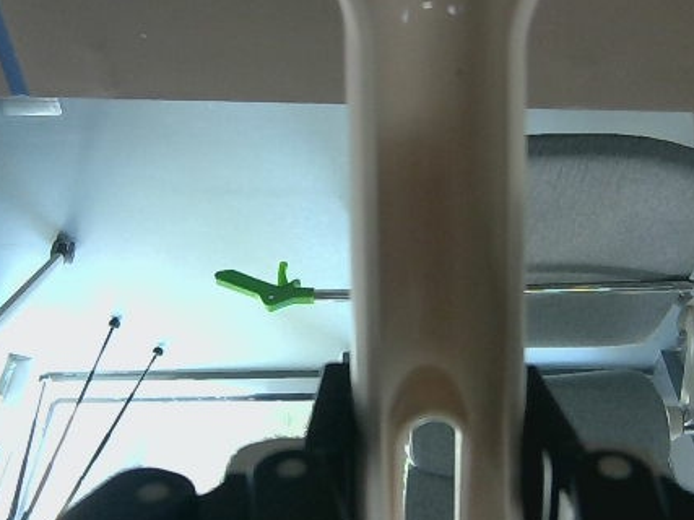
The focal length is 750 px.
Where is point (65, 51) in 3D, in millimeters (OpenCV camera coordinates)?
(-148, -110, 398)

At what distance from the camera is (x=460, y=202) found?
0.434 ft

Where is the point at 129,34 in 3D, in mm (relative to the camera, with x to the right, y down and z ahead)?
(-113, -117, 392)

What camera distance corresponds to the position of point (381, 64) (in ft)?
0.434

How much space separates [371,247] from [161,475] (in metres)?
0.053

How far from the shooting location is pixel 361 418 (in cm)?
13.7

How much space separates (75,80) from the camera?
41.0 cm

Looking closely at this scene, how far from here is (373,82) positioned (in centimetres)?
13.3

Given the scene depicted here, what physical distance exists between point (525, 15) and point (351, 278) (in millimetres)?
57

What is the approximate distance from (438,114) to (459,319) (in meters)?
0.037

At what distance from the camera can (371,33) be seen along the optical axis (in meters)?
0.132

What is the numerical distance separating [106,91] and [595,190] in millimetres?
622

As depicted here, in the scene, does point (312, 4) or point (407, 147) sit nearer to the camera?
point (407, 147)

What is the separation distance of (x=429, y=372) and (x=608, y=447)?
0.034 m

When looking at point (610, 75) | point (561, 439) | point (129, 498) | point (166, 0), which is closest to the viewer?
point (129, 498)

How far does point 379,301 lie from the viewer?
13.5 centimetres

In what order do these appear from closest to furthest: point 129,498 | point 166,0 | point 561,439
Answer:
point 129,498 → point 561,439 → point 166,0

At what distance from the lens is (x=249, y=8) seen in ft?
1.256

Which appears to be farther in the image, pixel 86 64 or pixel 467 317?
pixel 86 64

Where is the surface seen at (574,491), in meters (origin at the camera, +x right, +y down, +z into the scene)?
(0.031, 0.032, 0.103)

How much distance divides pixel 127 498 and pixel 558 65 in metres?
0.363

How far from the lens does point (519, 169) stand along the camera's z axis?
0.135 meters

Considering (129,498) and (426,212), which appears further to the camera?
(426,212)
